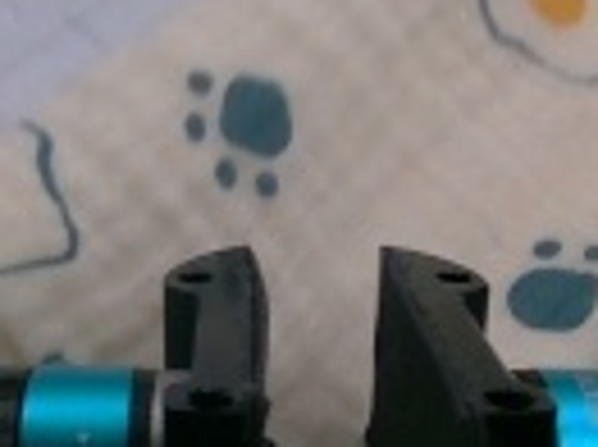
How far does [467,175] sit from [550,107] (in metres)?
0.02

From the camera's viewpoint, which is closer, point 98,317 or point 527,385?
point 527,385

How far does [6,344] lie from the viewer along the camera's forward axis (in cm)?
9.6

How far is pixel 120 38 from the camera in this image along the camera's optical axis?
15.2cm

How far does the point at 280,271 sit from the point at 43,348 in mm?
28

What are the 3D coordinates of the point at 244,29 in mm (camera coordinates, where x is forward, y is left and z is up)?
(126, 7, 24)

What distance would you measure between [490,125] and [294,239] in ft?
0.12

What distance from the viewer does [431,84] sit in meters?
0.14

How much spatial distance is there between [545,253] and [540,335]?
0.01 meters

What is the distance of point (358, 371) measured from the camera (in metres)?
0.10

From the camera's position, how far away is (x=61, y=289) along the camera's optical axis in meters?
0.10

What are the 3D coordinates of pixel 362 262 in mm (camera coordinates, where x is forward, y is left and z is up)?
(116, -7, -5)

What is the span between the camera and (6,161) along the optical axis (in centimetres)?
10.4

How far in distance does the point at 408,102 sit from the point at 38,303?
2.29 inches

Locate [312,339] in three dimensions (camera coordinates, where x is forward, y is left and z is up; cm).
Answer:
(10.6, -0.1, -1.3)

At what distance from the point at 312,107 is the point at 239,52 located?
1.1 centimetres

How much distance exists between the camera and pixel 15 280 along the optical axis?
0.322ft

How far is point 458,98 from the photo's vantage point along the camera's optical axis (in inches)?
5.35

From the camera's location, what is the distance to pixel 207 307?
0.08 metres

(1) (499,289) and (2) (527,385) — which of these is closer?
(2) (527,385)
